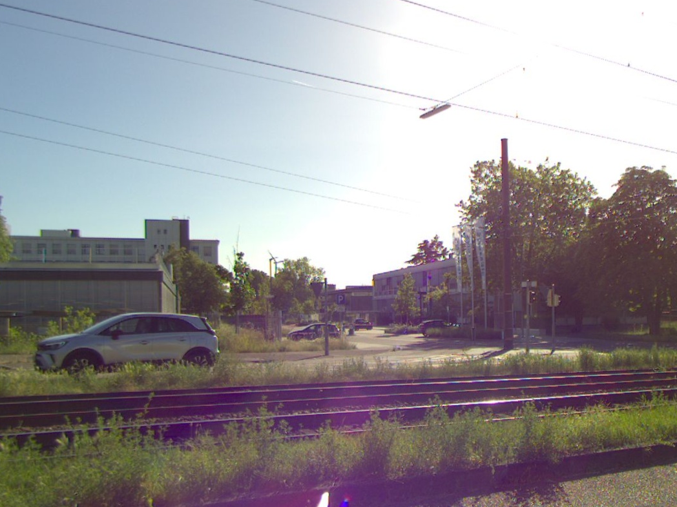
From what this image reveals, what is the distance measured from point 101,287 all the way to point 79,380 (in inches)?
1378

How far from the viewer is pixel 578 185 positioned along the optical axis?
194 ft

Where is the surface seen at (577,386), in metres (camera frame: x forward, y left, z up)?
(12.16, -4.80, -2.55)

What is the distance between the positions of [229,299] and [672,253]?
100 feet

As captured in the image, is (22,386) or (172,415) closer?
(172,415)

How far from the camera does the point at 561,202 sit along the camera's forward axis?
59942mm

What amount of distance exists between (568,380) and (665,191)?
1573 inches

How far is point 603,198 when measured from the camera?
4752 cm

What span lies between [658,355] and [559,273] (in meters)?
40.5

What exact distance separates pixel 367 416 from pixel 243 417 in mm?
1810

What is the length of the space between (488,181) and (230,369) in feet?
196

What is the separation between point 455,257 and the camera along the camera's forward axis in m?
58.9

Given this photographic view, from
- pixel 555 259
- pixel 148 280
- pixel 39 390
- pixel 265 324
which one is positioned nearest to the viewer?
pixel 39 390

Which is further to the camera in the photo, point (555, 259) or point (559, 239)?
point (559, 239)

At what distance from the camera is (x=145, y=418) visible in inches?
340

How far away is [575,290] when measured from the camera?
157 feet

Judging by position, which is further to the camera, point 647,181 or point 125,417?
point 647,181

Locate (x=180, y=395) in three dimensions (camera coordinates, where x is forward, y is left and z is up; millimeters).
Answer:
(11127, 2679, -2354)

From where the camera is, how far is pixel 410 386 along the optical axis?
508 inches

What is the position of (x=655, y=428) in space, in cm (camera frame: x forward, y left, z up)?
(654, -349, -185)

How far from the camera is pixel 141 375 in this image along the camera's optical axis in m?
12.4

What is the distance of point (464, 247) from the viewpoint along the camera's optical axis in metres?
57.0

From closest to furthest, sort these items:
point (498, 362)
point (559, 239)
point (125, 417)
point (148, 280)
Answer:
1. point (125, 417)
2. point (498, 362)
3. point (148, 280)
4. point (559, 239)
